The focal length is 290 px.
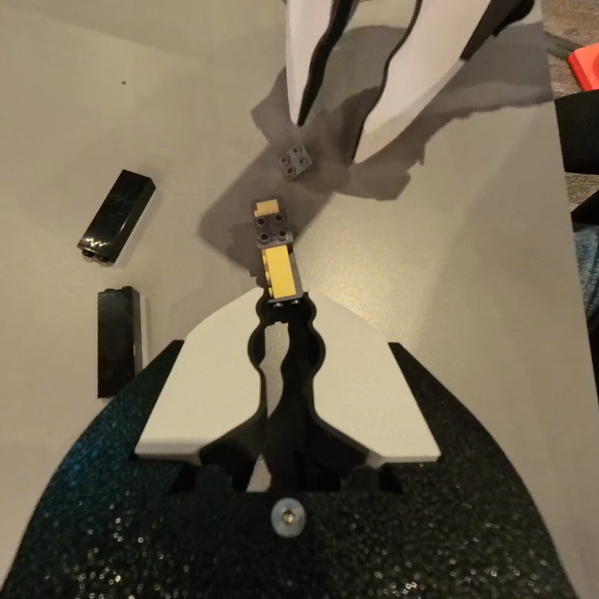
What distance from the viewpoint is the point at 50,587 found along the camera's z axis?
0.128 ft

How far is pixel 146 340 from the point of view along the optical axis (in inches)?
5.28

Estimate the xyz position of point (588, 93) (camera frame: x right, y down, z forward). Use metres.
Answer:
(0.257, -0.182, 0.287)

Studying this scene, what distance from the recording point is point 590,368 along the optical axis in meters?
0.149

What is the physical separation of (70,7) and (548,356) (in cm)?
35.7

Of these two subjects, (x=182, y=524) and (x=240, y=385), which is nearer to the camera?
(x=182, y=524)

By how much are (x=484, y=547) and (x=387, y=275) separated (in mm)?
122

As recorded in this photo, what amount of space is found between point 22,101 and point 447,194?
254 mm

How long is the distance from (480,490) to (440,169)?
0.568 ft

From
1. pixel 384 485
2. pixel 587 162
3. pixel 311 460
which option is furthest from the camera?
pixel 587 162

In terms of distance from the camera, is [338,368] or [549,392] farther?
[549,392]

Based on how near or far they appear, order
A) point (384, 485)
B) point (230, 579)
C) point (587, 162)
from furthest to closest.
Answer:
point (587, 162)
point (384, 485)
point (230, 579)

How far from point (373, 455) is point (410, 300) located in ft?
0.341

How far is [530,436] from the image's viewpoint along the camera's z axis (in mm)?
136

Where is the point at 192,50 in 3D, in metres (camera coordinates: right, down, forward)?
(-0.070, -0.160, 0.195)

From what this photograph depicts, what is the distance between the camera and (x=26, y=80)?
176mm

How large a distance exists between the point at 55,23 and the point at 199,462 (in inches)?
11.31

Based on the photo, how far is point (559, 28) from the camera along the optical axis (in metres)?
1.325

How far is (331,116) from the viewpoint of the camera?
18.7cm

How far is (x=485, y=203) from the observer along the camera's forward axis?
176 mm

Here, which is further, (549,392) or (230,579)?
(549,392)

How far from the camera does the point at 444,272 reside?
0.159 metres

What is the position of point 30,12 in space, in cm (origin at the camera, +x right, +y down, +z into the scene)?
(-17.8, -18.8, 19.4)
